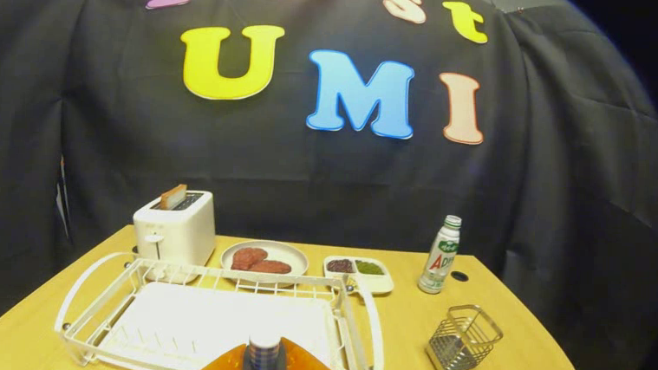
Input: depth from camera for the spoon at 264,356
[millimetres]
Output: The camera is 94 millimetres from the spoon at 264,356.
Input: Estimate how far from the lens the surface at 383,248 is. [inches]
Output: 38.1 inches.
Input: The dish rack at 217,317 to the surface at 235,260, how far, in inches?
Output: It comes to 8.3 inches.
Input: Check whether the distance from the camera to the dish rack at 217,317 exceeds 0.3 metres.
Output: yes
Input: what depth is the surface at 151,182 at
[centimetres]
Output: Maybe 78.3 centimetres.
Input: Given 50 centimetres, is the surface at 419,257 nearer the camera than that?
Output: no
